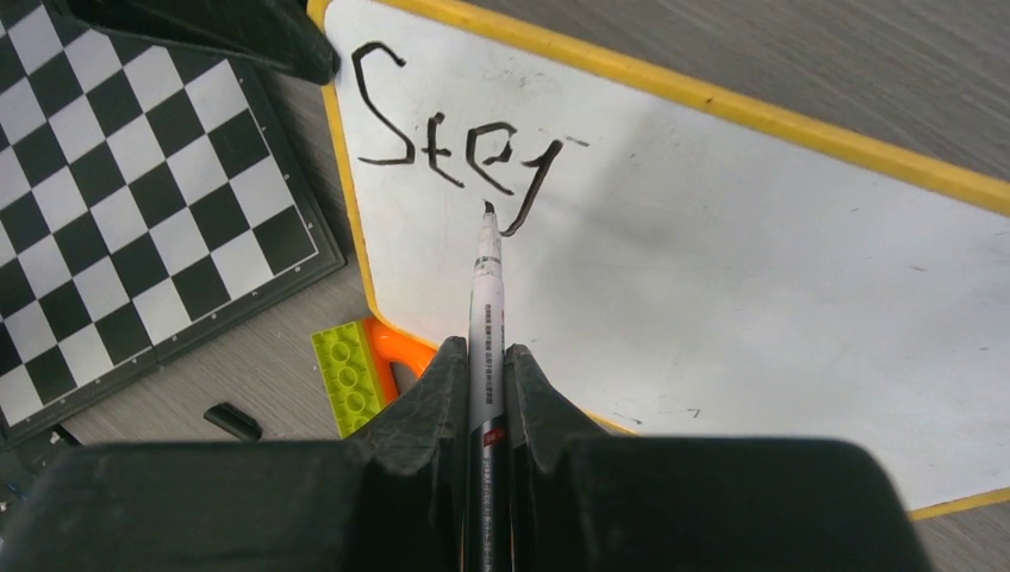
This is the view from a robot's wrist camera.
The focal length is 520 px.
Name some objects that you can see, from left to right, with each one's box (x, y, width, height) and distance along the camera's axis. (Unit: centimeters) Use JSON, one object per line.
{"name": "black and white chessboard", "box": [0, 6, 343, 438], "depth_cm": 34.8}
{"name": "whiteboard with yellow frame", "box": [310, 0, 700, 515], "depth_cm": 17.6}
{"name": "yellow-green toy block", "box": [312, 322, 74, 115], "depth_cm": 32.1}
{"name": "orange plastic handle", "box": [362, 317, 73, 87], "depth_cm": 32.8}

